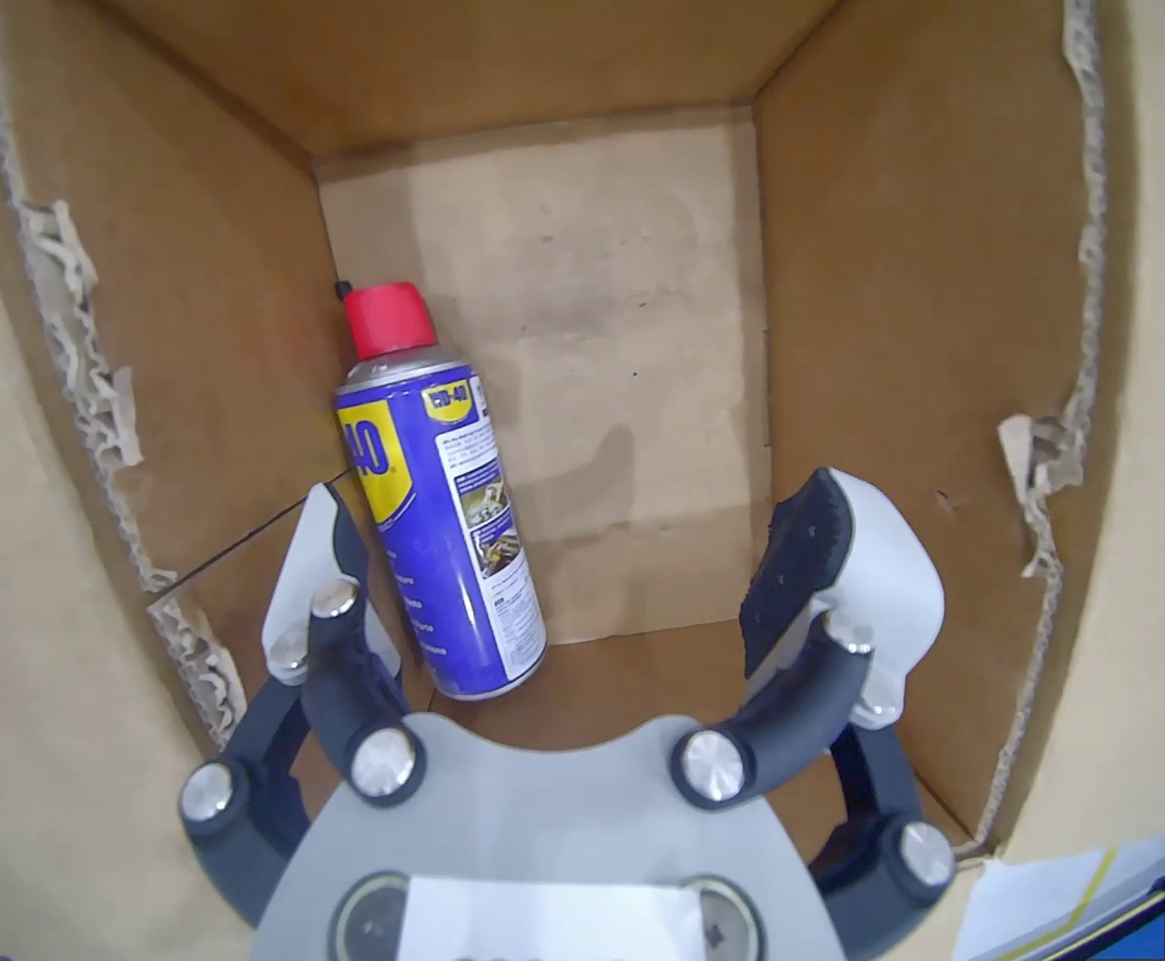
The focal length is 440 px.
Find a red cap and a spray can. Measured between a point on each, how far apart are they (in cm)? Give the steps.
Red cap: pixel (390, 315), depth: about 17.8 cm
Spray can: pixel (410, 409), depth: about 17.2 cm
Gap in the image plane: about 4.1 cm
Depth gap = 17.8 - 17.2 = 0.6 cm
Straight-line distance = sqrt(gap in the image plane^2 + depth gap^2) = sqrt(4.1^2 + 0.6^2) = 4.1 cm
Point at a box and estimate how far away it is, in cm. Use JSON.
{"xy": [734, 248], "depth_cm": 21.7}
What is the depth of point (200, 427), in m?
0.12
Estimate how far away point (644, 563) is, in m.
0.26
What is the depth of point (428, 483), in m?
0.18
